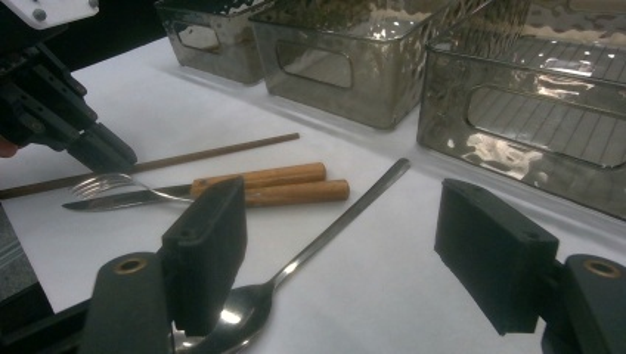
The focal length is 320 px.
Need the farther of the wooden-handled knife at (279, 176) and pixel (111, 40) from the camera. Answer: Pixel (111, 40) is the farther one.
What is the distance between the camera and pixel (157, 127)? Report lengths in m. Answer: 0.319 m, roughly.
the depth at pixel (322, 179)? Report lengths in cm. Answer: That's 22.6 cm.
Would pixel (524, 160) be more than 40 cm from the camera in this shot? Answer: nope
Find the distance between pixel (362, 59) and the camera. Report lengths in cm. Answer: Its depth is about 23.6 cm.
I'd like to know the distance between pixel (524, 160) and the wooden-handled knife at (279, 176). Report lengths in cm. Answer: My estimate is 15.7 cm.
